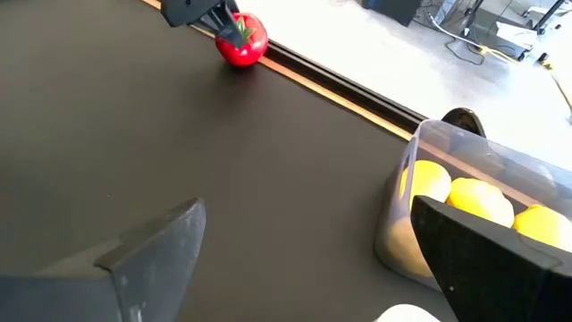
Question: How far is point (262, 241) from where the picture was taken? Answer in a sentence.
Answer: The depth is 27.5cm.

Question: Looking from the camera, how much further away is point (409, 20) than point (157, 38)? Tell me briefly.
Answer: 200.2cm, approximately.

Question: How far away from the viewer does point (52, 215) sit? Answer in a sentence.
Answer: Its depth is about 26.0cm.

